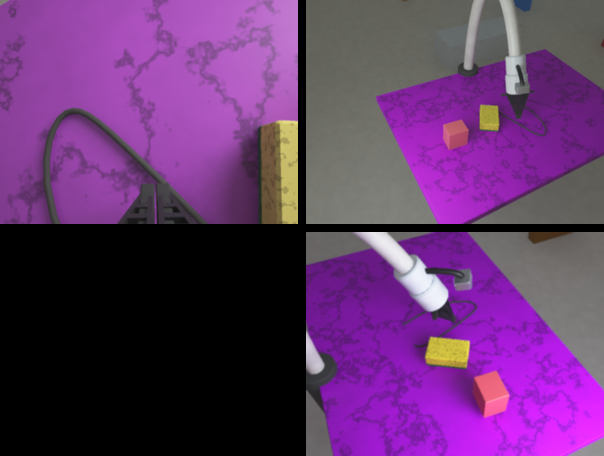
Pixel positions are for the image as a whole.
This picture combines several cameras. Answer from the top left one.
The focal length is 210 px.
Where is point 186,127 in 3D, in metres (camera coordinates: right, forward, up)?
(0.030, 0.163, -0.012)

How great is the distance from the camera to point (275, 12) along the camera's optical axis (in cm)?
16.6

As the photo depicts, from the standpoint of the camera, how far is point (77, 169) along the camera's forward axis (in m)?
0.173

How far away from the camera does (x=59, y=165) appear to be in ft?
0.579

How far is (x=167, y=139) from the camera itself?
16.4cm

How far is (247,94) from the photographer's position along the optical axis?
15.9 cm

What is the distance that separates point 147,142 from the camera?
166 millimetres

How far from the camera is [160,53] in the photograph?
17.7 centimetres

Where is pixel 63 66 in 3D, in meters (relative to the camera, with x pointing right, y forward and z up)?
(-0.078, 0.192, 0.041)

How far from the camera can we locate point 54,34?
0.200 meters

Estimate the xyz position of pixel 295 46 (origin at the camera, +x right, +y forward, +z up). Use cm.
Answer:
(11.5, 15.8, 5.1)

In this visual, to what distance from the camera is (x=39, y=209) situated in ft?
0.568
